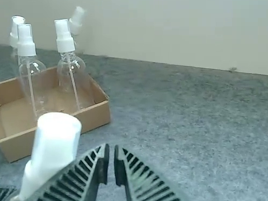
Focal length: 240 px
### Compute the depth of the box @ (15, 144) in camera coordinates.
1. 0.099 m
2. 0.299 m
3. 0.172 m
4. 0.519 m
2

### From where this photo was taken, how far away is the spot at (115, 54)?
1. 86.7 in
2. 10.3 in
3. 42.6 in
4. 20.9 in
4

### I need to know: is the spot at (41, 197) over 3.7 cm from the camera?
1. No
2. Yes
2

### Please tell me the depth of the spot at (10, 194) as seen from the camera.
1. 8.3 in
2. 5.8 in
2

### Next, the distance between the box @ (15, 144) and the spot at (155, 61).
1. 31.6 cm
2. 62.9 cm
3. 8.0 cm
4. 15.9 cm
1

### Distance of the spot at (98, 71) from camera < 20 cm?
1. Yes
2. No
2

